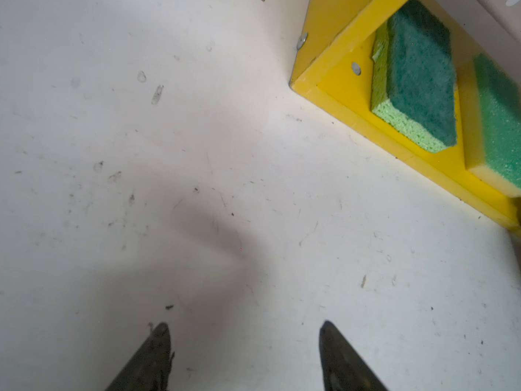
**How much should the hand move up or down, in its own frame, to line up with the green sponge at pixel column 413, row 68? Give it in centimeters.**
8.1 cm up

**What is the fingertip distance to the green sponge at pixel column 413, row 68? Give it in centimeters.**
approximately 19.9 cm

